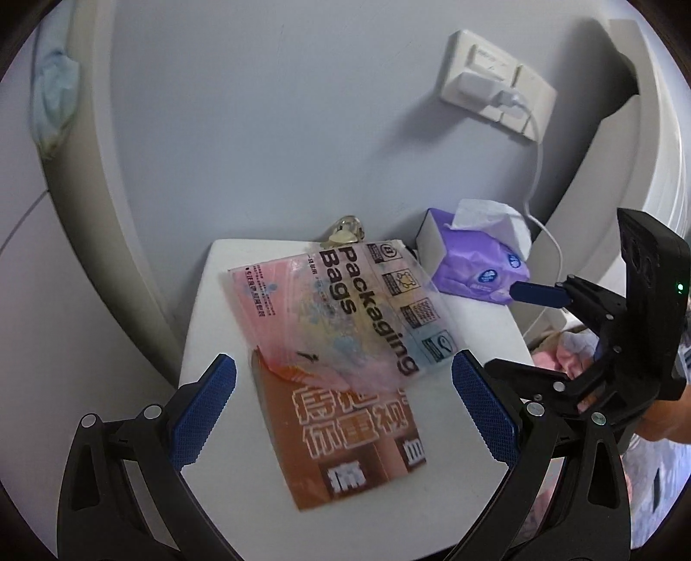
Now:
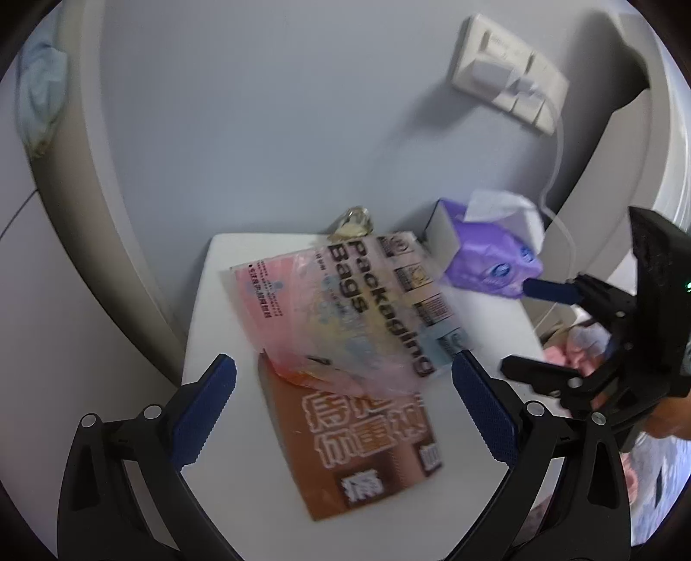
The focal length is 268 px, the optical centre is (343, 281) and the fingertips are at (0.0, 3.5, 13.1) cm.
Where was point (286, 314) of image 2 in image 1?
[279, 314]
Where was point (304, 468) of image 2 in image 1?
[292, 459]
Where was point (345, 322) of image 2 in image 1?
[334, 322]
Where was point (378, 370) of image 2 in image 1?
[364, 368]
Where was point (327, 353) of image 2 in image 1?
[316, 350]
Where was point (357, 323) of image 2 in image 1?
[345, 323]
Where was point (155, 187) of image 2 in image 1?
[160, 191]
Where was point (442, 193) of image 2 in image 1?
[431, 203]
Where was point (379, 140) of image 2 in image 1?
[370, 152]
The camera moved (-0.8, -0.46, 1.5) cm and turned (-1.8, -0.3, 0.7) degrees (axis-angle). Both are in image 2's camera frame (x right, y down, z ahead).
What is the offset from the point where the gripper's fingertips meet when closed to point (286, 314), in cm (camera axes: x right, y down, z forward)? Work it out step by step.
Same point in image 1: (279, 314)
Lens distortion: small
Corrected for the turn = (279, 314) rotated by (1.8, 0.3, -0.7) degrees = (281, 306)
Parallax in y = 306 - 314 = -8 px, too small to triangulate
Depth: about 20.1 cm
Right of the camera = (x - centre x) * depth / focal length = (286 - 343) * 20.1 / 268 = -4.3 cm
Down from the camera = (y - centre y) * depth / focal length = (314 - 281) * 20.1 / 268 = 2.5 cm
Offset = (right, down, depth) - fingertips = (-4.3, 2.5, 20.1) - (0.0, 3.5, 13.1) = (-4.3, -1.0, 7.0) cm
Is that point where the fingertips would close? no
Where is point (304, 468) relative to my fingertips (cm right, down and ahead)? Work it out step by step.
Same point in image 1: (292, 459)
Lens distortion: too large to triangulate
Depth: about 14.7 cm
Right of the camera: about -2.6 cm
Down from the camera: about 12.6 cm
Offset = (right, down, depth) - fingertips = (-2.6, 12.6, 14.7) - (0.0, 3.5, 13.1) = (-2.6, 9.1, 1.6) cm
Is that point where the fingertips would close? no
